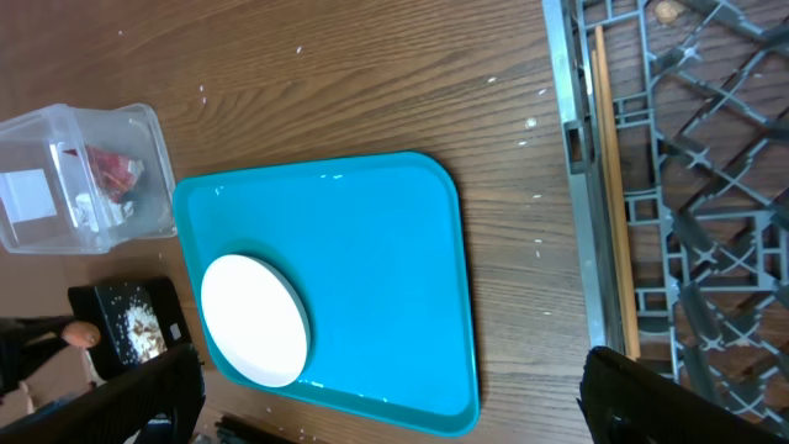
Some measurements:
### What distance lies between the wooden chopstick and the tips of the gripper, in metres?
0.248m.

